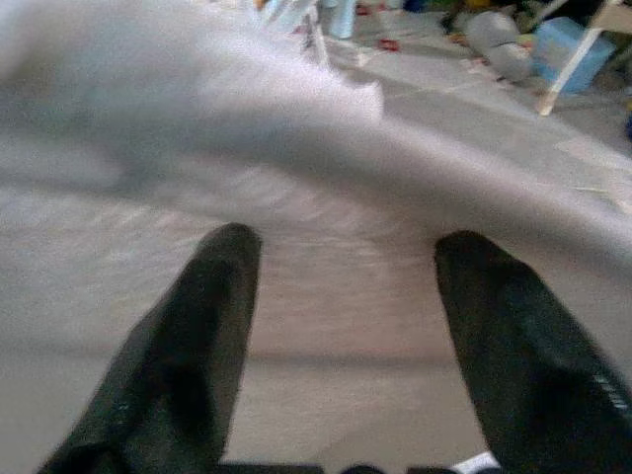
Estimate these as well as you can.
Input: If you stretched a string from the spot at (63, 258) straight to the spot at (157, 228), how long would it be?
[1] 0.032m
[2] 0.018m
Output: [1]
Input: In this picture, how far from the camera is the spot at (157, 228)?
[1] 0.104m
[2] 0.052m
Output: [1]
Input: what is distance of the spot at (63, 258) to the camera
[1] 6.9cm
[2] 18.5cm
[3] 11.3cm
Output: [3]
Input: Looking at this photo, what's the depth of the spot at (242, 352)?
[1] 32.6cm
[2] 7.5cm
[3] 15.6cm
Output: [2]
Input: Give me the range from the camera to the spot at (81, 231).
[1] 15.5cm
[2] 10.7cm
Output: [2]
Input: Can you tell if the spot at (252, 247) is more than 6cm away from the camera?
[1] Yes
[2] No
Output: [1]
